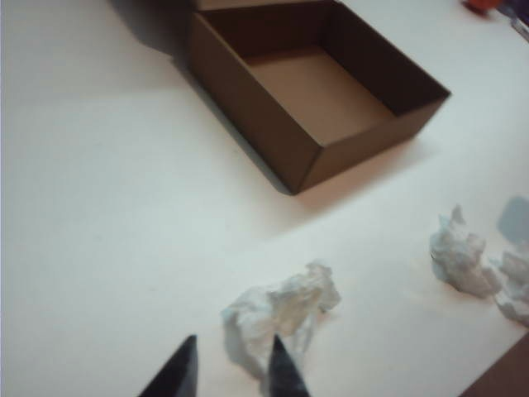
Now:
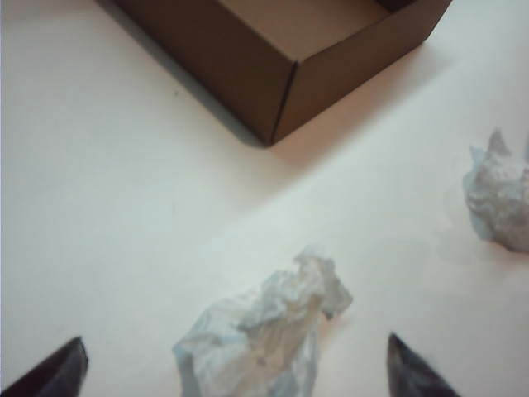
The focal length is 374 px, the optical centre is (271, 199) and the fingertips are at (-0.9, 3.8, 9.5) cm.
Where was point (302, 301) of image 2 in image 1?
[309, 288]
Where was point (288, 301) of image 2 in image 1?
[301, 286]
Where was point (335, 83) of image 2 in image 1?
[345, 159]
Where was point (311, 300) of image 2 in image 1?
[314, 290]
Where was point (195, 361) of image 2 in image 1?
[239, 316]
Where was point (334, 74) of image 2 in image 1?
[345, 154]
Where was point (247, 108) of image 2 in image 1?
[283, 168]
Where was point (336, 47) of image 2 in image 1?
[352, 138]
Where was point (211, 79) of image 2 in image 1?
[260, 145]
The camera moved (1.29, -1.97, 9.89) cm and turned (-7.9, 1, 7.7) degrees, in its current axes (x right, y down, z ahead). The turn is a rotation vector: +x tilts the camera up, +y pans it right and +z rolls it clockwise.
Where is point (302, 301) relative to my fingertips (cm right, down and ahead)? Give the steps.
Same point in image 1: (309, 288)
Lens distortion: small
With the camera's turn undone = (309, 288) rotated by (7.9, -1, -7.7) degrees = (310, 230)
Shift in y = 230 - 301 = -71 px
Pixels from centre = 230 - 199 = 31 px
Depth = (focal length · move down - pixels from centre · move ahead) / shift = (374 · (-1.97) - 31 · 9.89) / (-71) = (-736.78 - 306.59) / (-71) = -1043.37 / (-71) = 14.7 cm
Right of the camera = (x - centre x) · depth / focal length = (302 - 271) · 14.7 / 374 = 1.2 cm
Down from the camera = (y - centre y) · depth / focal length = (301 - 199) · 14.7 / 374 = 4.0 cm
From the fingertips = (right, down, depth) - fingertips = (1.2, 4.0, 14.7) - (-0.9, 3.8, 9.5) = (2.1, 0.2, 5.2) cm
Would closing now pinch that exact spot? no
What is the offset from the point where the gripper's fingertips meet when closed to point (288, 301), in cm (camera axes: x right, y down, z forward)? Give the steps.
Same point in image 1: (301, 286)
Lens distortion: small
With the camera's turn undone = (301, 286) rotated by (7.9, -1, -7.7) degrees = (302, 229)
Shift in y = 229 - 301 = -72 px
Pixels from centre = 229 - 199 = 30 px
Depth = (focal length · move down - pixels from centre · move ahead) / shift = (374 · (-1.97) - 30 · 9.89) / (-72) = (-736.78 - 296.7) / (-72) = -1033.48 / (-72) = 14.4 cm
Right of the camera = (x - centre x) · depth / focal length = (288 - 271) · 14.4 / 374 = 0.7 cm
Down from the camera = (y - centre y) · depth / focal length = (301 - 199) · 14.4 / 374 = 3.9 cm
From the fingertips = (right, down, depth) - fingertips = (0.7, 3.9, 14.4) - (-0.9, 3.8, 9.5) = (1.6, 0.1, 4.9) cm
Would closing now pinch that exact spot? no
